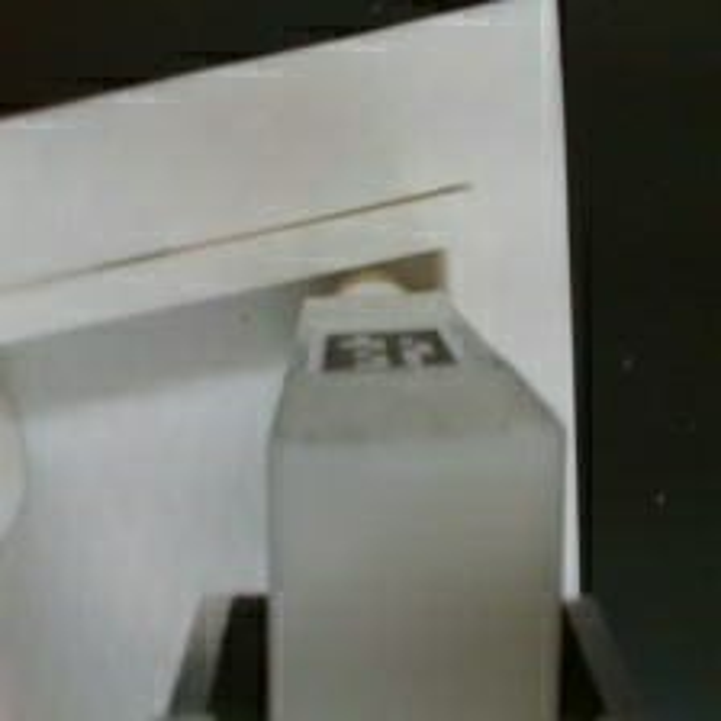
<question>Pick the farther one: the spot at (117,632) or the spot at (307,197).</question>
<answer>Comparing how far the spot at (117,632) and the spot at (307,197) are from the camera, the farther is the spot at (117,632).</answer>
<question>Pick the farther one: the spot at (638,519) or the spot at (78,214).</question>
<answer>Comparing how far the spot at (638,519) and the spot at (78,214) are from the camera, the farther is the spot at (638,519).</answer>
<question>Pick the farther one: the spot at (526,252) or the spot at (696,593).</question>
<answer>Comparing how far the spot at (526,252) and the spot at (696,593) are from the camera, the farther is the spot at (696,593).</answer>
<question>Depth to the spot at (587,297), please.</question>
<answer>In this image, the depth of the spot at (587,297) is roughly 143mm.</answer>
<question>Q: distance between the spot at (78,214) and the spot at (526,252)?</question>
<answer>The real-world distance between the spot at (78,214) and the spot at (526,252) is approximately 100mm.</answer>
